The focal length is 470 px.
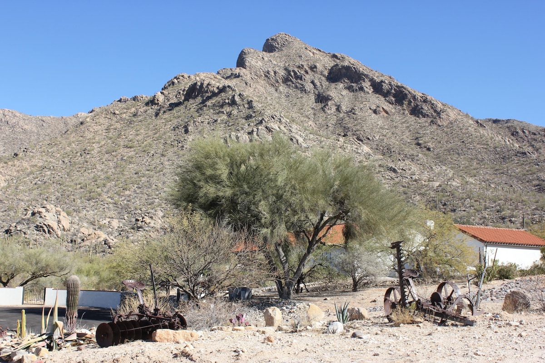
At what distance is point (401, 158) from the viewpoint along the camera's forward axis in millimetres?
61625

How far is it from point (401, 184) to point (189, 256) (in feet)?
130

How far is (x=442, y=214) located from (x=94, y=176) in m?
35.8

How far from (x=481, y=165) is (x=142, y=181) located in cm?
4191

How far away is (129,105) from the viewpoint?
75875 mm

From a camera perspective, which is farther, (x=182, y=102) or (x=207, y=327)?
(x=182, y=102)

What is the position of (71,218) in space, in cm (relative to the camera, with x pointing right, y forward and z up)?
(-1795, 4209, -334)

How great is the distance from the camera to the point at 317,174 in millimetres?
21328

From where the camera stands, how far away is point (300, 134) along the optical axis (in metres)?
59.6

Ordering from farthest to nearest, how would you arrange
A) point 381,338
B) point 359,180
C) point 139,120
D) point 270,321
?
point 139,120 → point 359,180 → point 270,321 → point 381,338

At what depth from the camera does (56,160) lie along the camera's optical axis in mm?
54469

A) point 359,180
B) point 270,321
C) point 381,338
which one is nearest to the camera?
point 381,338

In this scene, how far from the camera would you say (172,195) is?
22781 mm

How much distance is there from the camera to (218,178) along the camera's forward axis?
2158cm

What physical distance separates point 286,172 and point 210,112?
4336 centimetres

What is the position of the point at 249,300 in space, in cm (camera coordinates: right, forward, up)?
(-108, 2216, -559)

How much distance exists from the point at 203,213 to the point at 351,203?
6.65 meters

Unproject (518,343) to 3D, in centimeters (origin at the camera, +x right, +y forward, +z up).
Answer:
(486, 933, -321)

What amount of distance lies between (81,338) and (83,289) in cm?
2155

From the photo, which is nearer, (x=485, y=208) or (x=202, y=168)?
(x=202, y=168)

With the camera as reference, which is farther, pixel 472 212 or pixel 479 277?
pixel 472 212

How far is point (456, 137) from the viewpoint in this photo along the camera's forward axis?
2756 inches

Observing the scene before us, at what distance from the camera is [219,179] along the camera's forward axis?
21.5m
